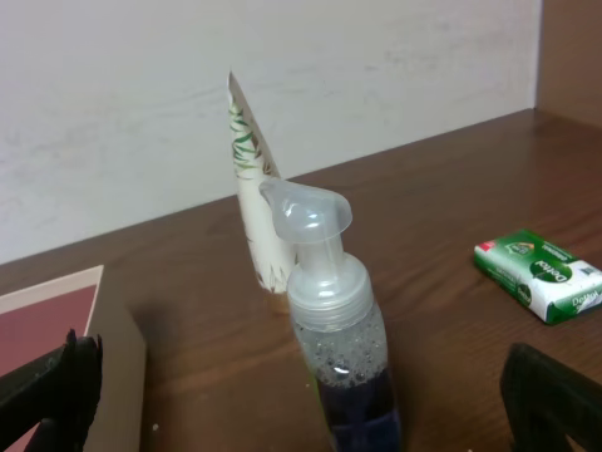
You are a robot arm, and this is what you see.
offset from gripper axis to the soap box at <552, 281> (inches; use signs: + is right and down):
7.3, 3.6
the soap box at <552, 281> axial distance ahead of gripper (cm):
18.4
